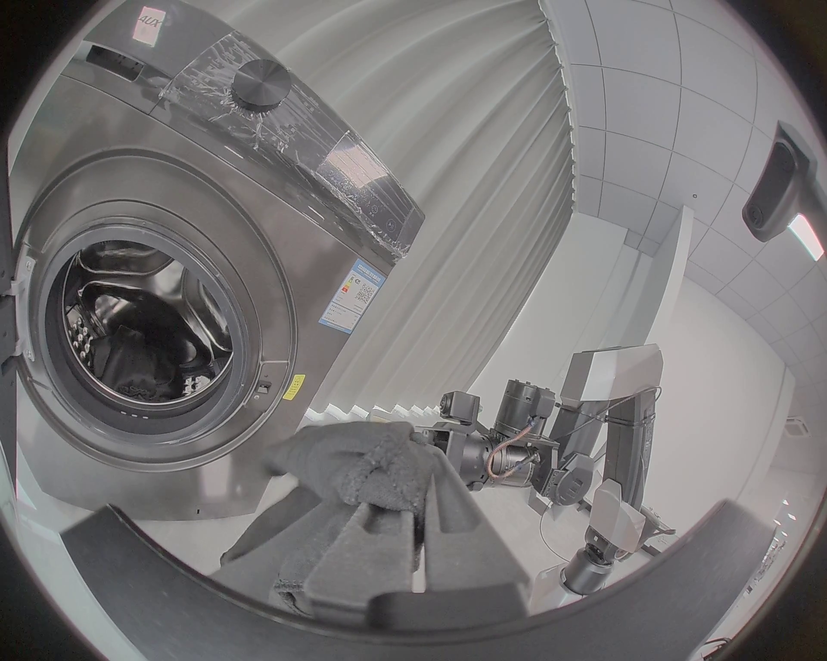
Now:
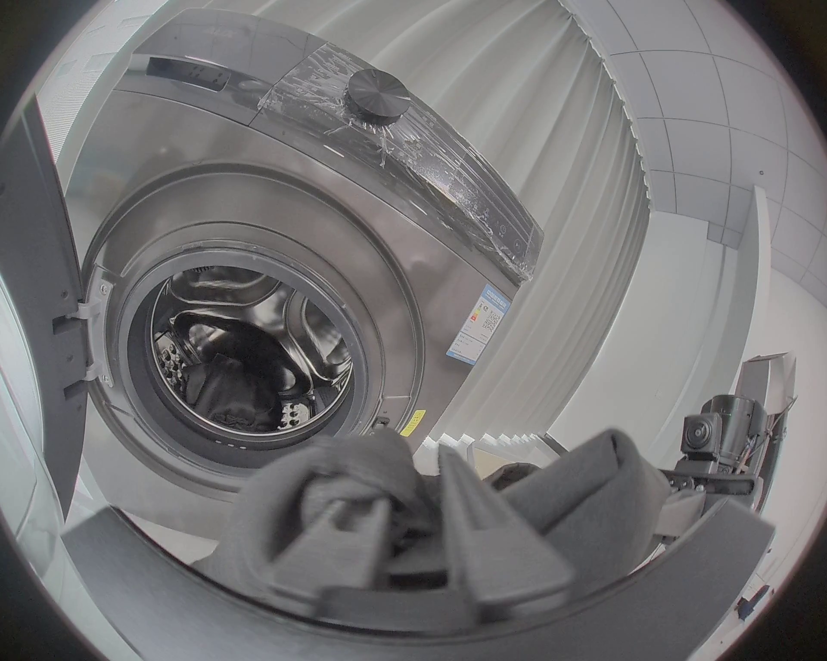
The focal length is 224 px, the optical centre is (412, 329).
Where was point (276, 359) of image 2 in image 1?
[177, 330]
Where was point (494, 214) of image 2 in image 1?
[366, 195]
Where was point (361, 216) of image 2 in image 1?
[233, 194]
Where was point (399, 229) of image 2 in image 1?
[268, 206]
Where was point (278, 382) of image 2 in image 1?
[181, 354]
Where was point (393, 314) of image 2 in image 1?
[266, 285]
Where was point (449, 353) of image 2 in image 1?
[321, 321]
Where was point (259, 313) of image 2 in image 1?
[159, 282]
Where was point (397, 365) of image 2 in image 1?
[272, 331]
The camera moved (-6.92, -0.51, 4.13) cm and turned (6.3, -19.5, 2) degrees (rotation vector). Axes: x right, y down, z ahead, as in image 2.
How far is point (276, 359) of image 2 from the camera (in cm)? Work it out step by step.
Match in image 1: (177, 330)
Lens distortion: too large to triangulate
Depth by eye ≈ 48.9 cm
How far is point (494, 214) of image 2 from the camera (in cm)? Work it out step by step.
Match in image 1: (366, 195)
Lens distortion: too large to triangulate
Depth by eye ≈ 23.9 cm
